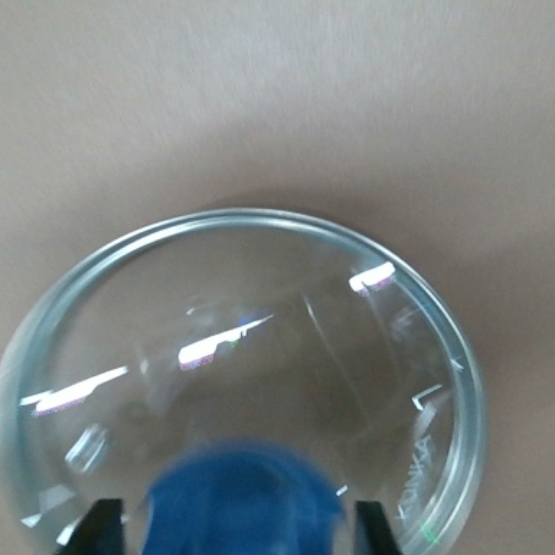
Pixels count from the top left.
Is the lid at (241, 336) on the gripper's line, within 1 in? Write 1 for yes and 0 for no.
Answer: 0
Looking down the gripper's axis, how far ahead of the tips is the lid at (241, 336), in inches? Just the number.
Answer: 1.6
